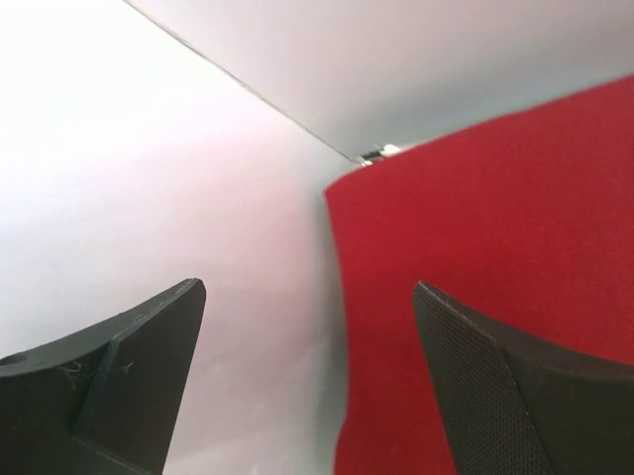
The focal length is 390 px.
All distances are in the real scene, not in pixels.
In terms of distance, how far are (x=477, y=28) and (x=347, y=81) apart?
0.241 ft

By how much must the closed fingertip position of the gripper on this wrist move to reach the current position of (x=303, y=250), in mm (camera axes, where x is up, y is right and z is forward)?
(11, -2, 120)

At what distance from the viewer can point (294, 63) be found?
0.699ft

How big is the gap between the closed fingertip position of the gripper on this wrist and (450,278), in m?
0.113

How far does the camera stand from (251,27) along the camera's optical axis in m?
0.186

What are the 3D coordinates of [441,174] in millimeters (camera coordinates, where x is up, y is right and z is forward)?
(41, 82, 241)

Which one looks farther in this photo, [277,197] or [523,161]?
[277,197]

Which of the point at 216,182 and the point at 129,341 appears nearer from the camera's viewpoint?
the point at 129,341

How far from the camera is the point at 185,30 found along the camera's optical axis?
0.614ft

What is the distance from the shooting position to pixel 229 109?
224 mm

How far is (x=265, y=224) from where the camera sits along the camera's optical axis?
0.240 metres

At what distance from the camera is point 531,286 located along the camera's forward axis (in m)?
0.199

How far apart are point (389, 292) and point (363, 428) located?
0.283ft

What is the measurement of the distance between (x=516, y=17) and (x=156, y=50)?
0.173 metres

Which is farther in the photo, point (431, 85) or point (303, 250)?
point (303, 250)

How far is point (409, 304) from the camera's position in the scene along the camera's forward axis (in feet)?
0.779

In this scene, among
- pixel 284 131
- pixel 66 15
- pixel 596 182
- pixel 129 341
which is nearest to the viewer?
pixel 129 341

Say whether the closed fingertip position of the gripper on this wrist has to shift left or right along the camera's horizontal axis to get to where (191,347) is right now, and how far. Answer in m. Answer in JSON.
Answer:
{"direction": "left", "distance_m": 0.040}

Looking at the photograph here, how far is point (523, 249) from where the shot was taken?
205 mm

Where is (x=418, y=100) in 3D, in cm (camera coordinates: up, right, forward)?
(9.1, 7.0, 24.9)

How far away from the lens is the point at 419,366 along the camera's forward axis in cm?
22.5

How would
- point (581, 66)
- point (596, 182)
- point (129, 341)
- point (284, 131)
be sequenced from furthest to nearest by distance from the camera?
point (284, 131)
point (581, 66)
point (596, 182)
point (129, 341)

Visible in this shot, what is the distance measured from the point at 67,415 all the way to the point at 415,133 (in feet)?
0.922

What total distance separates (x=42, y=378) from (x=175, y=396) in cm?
6.6

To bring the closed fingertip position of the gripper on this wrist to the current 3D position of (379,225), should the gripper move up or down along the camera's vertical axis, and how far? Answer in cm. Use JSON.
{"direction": "up", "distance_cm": 2.9}

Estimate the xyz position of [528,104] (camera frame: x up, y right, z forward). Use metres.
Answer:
(0.089, 0.142, 0.249)
